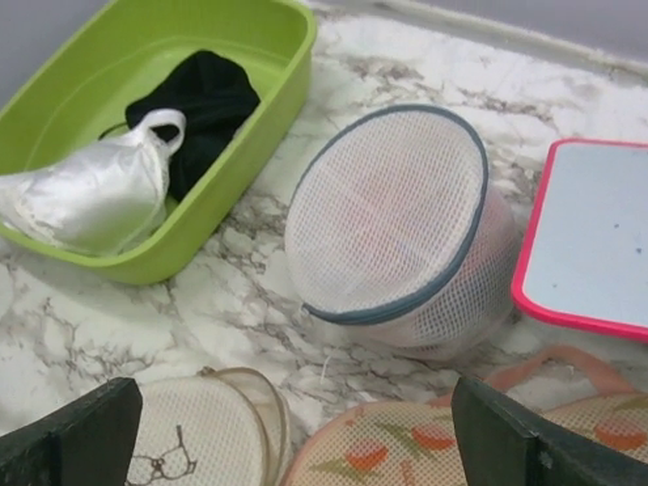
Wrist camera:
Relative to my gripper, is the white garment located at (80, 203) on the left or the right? For the white garment located at (80, 203), it's left.
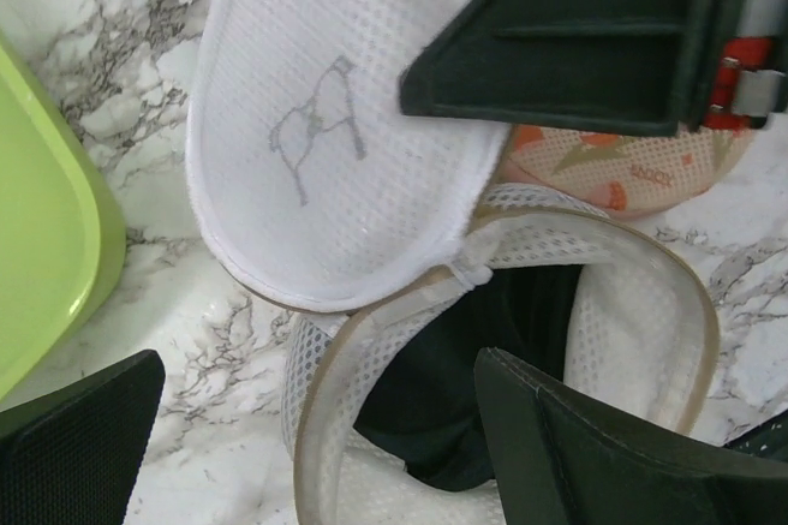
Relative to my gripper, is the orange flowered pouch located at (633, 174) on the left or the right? For the orange flowered pouch located at (633, 174), it's right.
